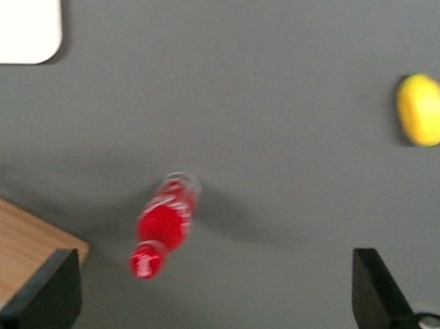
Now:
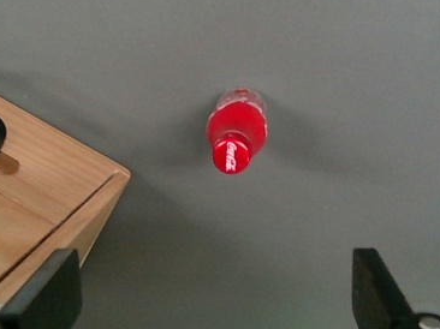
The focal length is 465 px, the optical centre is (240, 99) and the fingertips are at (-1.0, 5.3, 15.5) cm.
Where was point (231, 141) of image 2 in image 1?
[145, 253]
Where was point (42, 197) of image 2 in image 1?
[5, 289]
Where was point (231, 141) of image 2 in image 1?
[145, 253]
